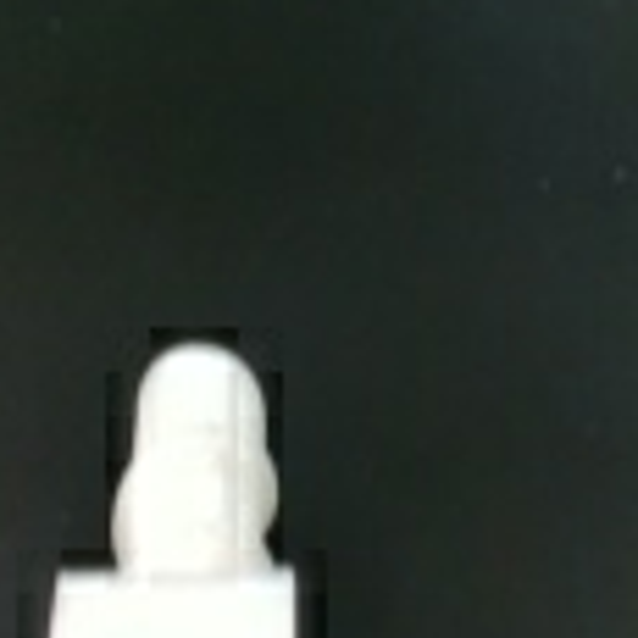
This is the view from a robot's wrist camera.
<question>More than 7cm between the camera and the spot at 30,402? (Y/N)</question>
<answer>Y.</answer>
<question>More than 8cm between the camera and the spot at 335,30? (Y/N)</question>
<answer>Y.</answer>
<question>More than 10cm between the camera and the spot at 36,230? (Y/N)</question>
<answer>Y.</answer>
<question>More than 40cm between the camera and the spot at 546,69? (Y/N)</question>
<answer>N.</answer>
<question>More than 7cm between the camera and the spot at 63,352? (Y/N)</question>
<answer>Y.</answer>
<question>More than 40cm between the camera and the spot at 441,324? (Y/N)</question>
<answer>N.</answer>
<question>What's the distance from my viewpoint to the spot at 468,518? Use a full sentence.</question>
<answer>The camera sees the spot at 468,518 at a depth of 14.8cm.</answer>
